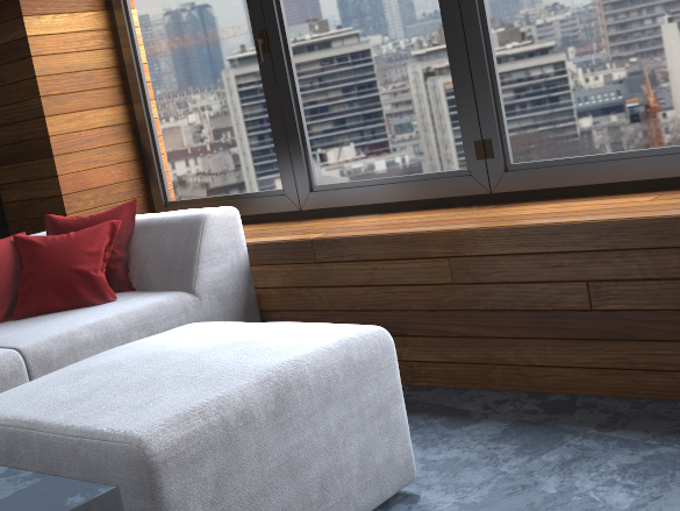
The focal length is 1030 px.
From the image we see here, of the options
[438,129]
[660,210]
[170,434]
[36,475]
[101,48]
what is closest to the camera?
[36,475]

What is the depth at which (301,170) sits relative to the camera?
14.0 ft

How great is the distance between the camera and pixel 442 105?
3.76 m

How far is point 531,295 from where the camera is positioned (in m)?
3.14

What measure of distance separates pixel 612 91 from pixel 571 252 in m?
0.63

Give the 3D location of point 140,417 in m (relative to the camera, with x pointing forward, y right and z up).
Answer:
(2.15, -0.41, -0.33)

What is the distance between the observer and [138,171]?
4954 millimetres

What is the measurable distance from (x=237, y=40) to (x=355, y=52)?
65cm

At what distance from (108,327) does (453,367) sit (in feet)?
3.74

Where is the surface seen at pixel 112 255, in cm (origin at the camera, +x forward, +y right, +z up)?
(393, -86, 0)

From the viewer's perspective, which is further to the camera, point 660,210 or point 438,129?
point 438,129

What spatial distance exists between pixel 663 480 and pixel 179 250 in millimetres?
1987

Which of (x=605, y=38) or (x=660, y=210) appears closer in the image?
(x=660, y=210)

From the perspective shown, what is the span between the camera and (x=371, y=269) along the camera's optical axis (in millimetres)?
3541

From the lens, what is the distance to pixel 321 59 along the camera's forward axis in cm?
409

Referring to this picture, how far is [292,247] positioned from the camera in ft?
12.4

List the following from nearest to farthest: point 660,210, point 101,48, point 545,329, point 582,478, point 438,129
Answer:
point 582,478, point 660,210, point 545,329, point 438,129, point 101,48

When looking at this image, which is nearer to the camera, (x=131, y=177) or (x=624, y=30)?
(x=624, y=30)

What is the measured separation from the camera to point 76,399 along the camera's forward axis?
7.74 feet

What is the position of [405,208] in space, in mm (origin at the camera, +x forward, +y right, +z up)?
(3974, 252, 180)

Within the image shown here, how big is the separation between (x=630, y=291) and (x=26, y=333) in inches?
75.6

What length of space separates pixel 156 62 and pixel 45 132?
587 mm

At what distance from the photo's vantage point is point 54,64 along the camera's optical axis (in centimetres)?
463
